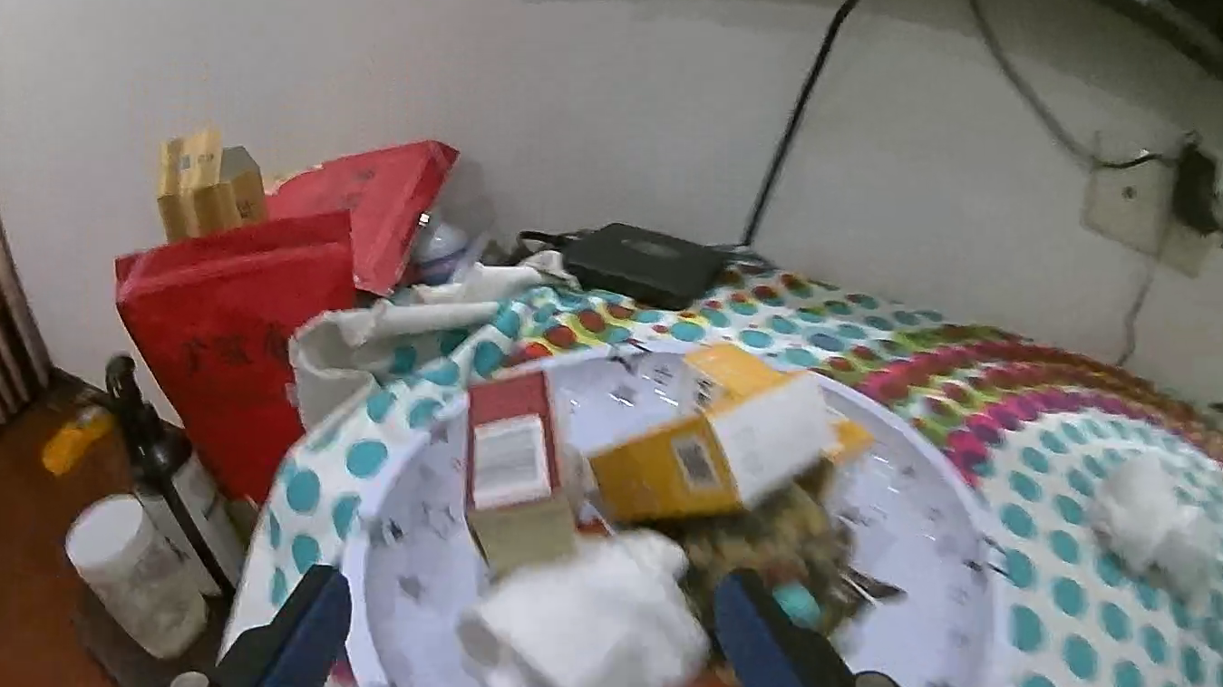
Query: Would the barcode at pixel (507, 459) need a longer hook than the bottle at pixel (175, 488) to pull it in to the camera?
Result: no
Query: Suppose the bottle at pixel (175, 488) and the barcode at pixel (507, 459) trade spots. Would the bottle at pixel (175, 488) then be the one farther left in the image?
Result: no
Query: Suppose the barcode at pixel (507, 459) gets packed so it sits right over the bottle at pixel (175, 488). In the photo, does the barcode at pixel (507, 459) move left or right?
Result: left
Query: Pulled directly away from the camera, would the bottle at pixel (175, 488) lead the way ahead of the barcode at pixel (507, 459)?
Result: yes
